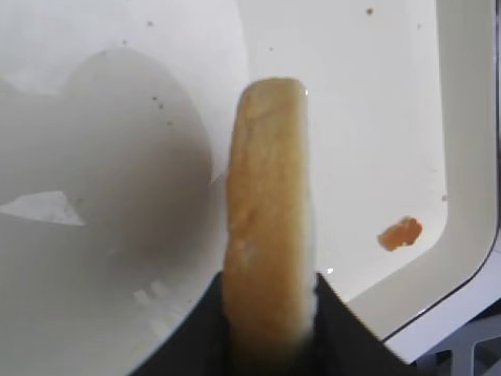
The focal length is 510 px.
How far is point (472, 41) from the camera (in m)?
0.23
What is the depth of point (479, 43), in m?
0.23
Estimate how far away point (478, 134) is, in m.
0.25
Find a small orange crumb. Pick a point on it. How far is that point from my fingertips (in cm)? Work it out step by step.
Where the fingertips would meet: at (271, 309), depth: about 12.1 cm
Small orange crumb: at (404, 233), depth: about 26.0 cm
Forward = object depth - fingertip depth = 26.0 - 12.1 = 13.9 cm
Right of the fingertips: about 6.9 cm
Down from the fingertips: about -0.6 cm
Total distance = sqrt(forward^2 + right^2 + down^2) = sqrt(13.9^2 + 6.9^2 + (-0.6)^2) = 15.5 cm
